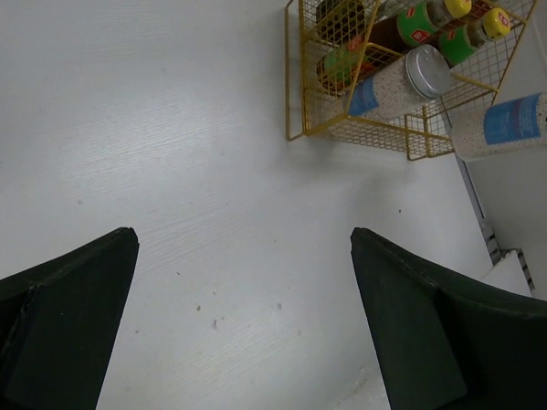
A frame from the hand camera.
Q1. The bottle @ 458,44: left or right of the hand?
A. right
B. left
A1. A.

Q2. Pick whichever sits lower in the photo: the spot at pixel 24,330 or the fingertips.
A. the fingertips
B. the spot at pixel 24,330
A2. B.

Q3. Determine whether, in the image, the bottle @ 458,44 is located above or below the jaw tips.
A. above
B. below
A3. A.

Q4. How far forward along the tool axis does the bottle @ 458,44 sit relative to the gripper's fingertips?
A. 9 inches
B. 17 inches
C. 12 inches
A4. C.

